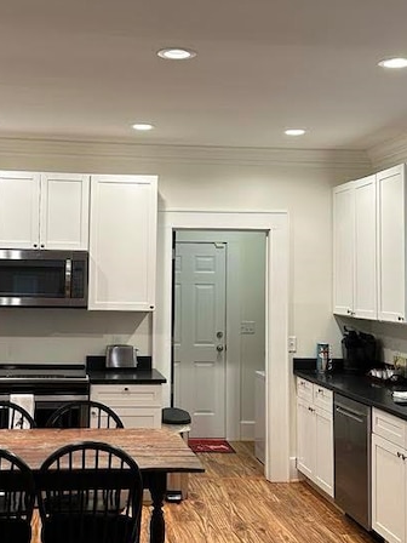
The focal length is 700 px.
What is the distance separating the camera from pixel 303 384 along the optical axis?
5772 millimetres

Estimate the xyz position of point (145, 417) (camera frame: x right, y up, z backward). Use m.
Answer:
(-0.43, -1.07, -5.16)

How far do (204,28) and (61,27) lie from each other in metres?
0.63

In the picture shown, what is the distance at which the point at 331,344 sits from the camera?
605 cm

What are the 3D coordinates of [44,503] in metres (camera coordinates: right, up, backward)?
(-0.70, -1.02, -3.07)

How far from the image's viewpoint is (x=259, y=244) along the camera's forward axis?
735 cm

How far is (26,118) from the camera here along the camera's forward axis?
4769 millimetres

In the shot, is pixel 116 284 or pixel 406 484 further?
pixel 116 284

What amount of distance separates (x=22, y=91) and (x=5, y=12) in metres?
1.24

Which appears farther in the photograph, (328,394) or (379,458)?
(328,394)

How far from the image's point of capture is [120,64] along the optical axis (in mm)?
3591

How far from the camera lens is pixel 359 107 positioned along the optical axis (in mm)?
4498

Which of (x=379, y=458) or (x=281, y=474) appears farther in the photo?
(x=281, y=474)

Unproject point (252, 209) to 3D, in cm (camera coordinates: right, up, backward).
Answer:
(40, 52, -591)

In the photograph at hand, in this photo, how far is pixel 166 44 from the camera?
10.8 ft

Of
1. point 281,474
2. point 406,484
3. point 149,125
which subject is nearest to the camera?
point 406,484

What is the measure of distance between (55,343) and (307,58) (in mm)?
3125

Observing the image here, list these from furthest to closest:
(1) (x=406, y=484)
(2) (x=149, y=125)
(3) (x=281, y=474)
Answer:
1. (3) (x=281, y=474)
2. (2) (x=149, y=125)
3. (1) (x=406, y=484)

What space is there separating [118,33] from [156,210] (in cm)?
245

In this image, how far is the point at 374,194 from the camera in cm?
520

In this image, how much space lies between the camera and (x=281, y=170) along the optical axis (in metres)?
5.96

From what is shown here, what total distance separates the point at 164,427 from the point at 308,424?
3.82 ft

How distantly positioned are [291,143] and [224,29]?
8.78 feet
